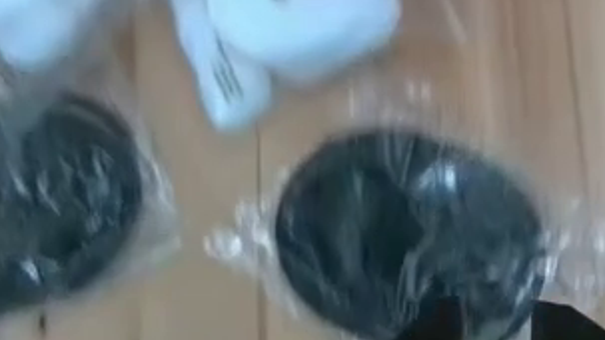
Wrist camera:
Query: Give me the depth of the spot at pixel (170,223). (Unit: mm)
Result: Somewhere near 246 millimetres.
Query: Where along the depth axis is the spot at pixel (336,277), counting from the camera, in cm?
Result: Approximately 22.7 centimetres.
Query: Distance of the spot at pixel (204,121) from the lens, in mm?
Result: Roughly 251 millimetres from the viewpoint.
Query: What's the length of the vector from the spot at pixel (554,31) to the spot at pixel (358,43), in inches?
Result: Straight line: 3.1 inches.
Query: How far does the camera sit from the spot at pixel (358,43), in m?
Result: Approximately 0.226 metres.
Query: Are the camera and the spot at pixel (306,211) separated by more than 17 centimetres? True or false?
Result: true
